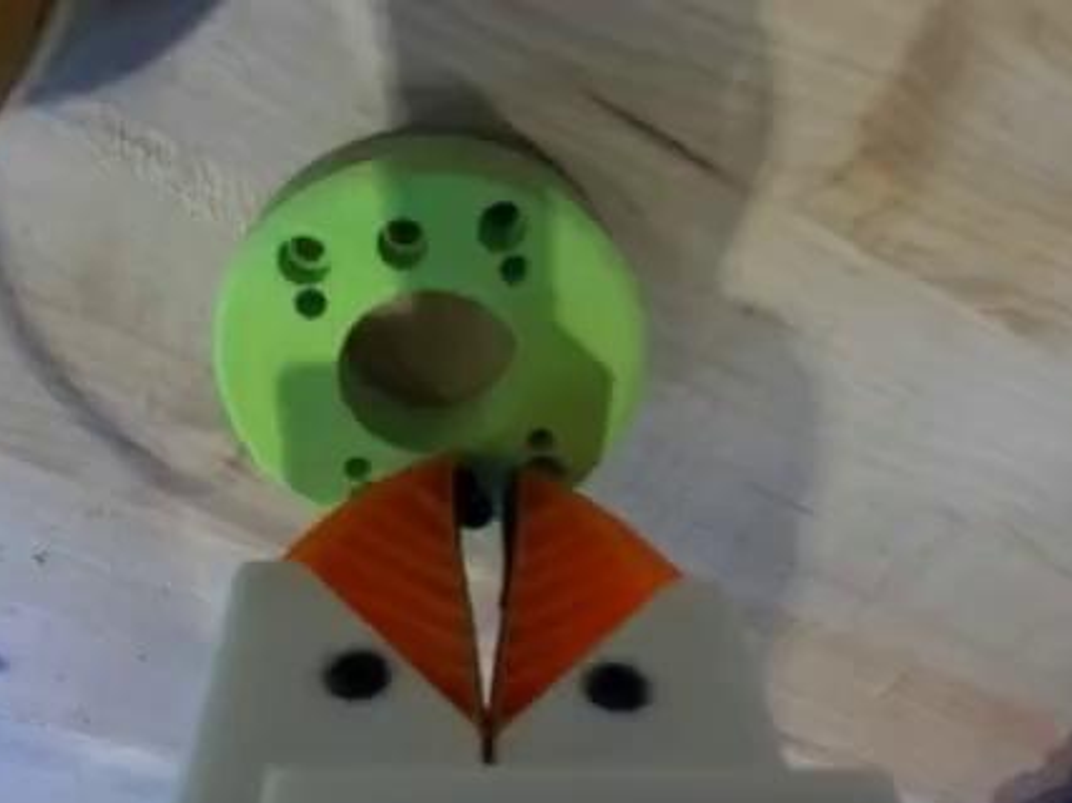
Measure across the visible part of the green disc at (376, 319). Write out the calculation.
True span ≈ 8.3 cm
Endpoints: (218, 334), (635, 295)
Span in pixels = √((635 − 218)² + (334 − 295)²) = 419 px
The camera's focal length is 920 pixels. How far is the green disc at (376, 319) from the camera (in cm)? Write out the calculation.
Depth = focal length × true span / span in pixels = 920 × 8.3 / 419 = 18.2 cm
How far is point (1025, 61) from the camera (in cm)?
17.6
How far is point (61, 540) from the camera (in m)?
0.235
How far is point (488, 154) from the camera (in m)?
0.170
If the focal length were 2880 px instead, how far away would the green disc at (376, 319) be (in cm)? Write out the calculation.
Depth = focal length × true span / span in pixels = 2880 × 8.3 / 419 = 57.1 cm
